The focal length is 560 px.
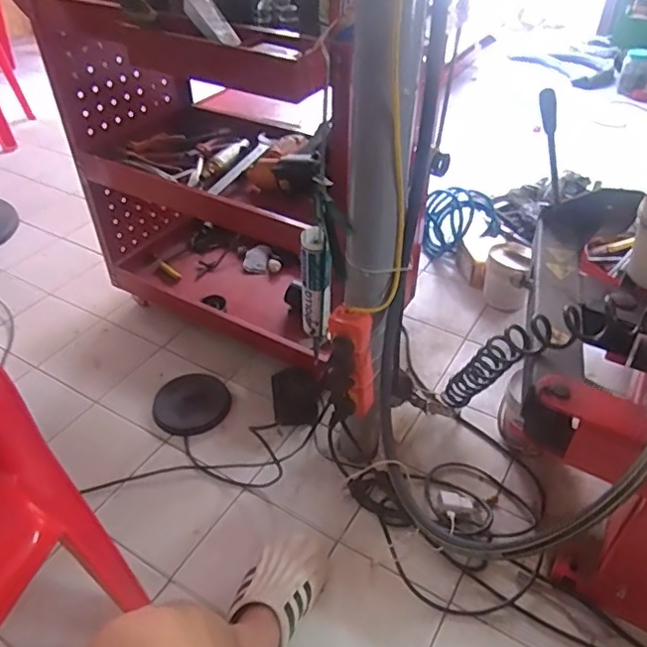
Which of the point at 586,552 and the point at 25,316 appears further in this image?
the point at 25,316

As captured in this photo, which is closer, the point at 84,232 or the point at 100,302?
the point at 100,302

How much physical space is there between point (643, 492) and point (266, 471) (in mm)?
643

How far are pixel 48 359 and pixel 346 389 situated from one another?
2.928 ft

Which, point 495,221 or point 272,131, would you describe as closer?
point 272,131

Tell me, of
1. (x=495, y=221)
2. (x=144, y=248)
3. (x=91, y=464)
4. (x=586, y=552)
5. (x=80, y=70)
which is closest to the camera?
(x=586, y=552)

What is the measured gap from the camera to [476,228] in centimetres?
182.1

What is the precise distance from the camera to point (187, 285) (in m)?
1.542

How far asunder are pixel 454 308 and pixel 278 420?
651 mm

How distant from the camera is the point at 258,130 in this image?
1419 millimetres

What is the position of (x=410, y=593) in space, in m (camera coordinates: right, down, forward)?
(0.140, 0.436, 0.908)

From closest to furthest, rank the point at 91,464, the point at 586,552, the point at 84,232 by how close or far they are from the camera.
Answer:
the point at 586,552 < the point at 91,464 < the point at 84,232

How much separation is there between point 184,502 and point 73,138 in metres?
0.873

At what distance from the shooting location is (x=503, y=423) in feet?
3.845

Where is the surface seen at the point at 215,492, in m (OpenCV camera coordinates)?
(-0.204, 0.321, 1.068)

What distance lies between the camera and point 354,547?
980 millimetres

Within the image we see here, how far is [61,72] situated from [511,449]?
1.238m

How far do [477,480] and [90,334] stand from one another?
3.374ft

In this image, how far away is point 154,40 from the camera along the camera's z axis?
4.512 feet

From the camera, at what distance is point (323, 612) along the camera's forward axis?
885 millimetres

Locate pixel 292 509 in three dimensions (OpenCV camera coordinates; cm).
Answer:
(-5.7, 34.2, 103.4)

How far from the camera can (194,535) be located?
100.1cm

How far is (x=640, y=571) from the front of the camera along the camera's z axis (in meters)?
0.825
